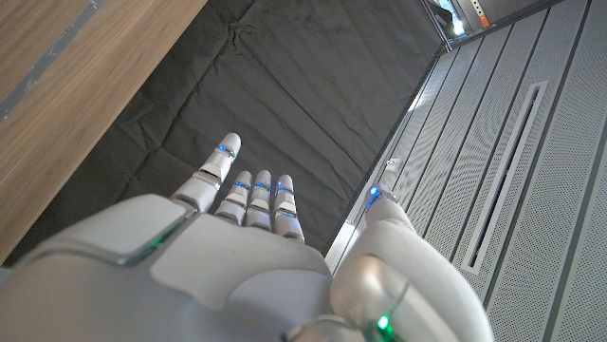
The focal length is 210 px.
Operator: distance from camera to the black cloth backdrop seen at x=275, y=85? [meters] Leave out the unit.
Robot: 0.741
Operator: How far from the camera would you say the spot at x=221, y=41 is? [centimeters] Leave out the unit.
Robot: 63.2
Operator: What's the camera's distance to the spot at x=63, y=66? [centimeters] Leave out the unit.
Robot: 27.0
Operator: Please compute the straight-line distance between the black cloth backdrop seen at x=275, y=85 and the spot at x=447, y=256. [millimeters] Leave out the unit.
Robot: 1324
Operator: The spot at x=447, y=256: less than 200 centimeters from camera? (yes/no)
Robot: yes
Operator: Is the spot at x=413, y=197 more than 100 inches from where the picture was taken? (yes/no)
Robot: no
